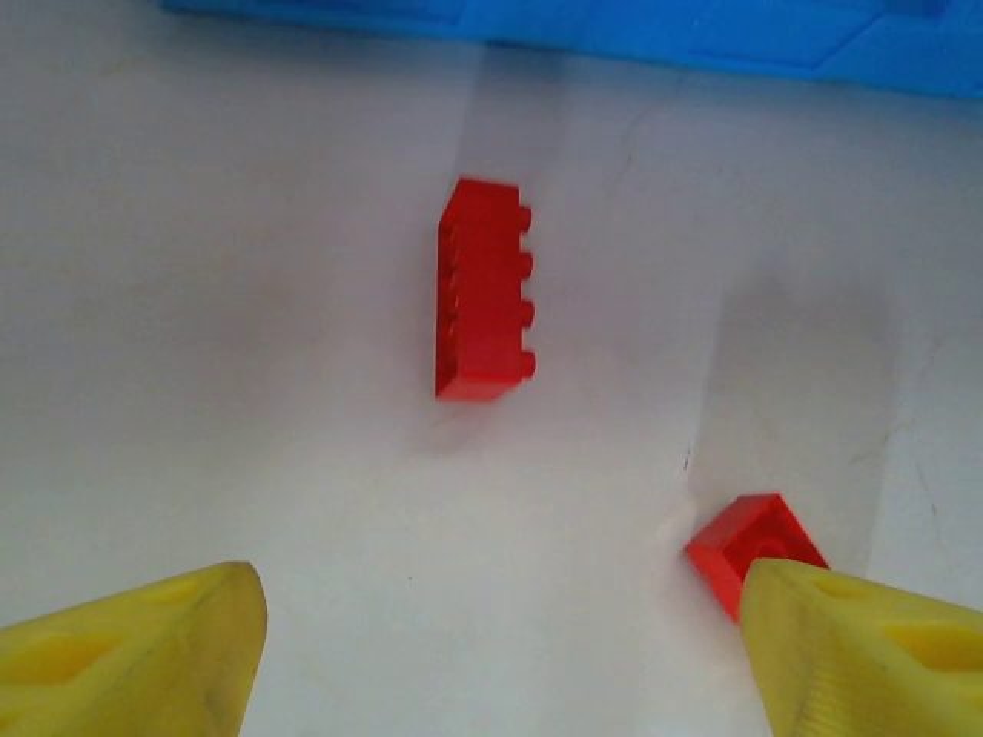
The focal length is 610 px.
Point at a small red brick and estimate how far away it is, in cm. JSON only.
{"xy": [756, 545], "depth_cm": 19.0}
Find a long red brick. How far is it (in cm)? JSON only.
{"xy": [484, 312], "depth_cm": 17.3}
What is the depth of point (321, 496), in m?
0.177
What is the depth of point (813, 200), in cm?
26.6
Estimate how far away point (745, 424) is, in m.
0.226
